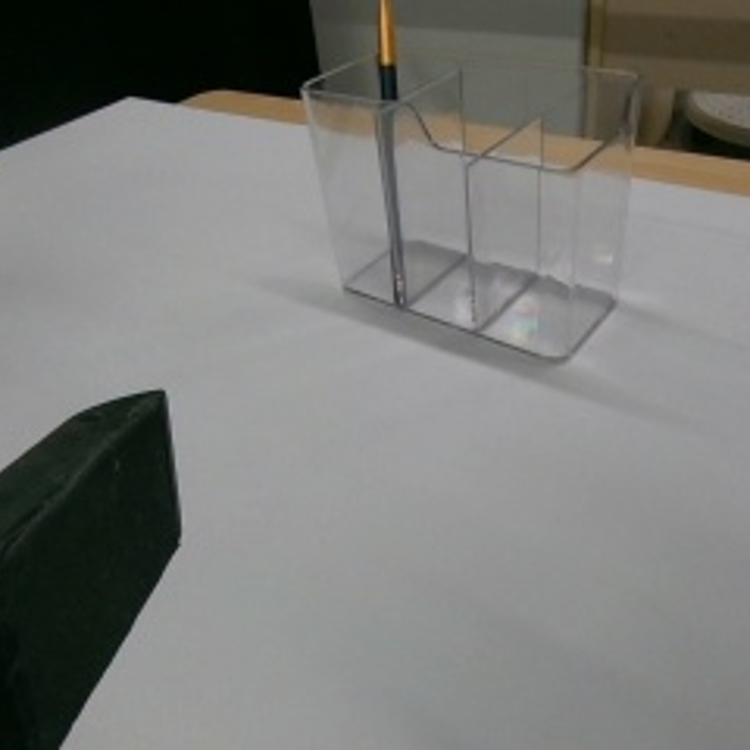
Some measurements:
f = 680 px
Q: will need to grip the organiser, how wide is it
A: Just about 13.2 centimeters.
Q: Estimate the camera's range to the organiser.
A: That's 24.9 centimeters.
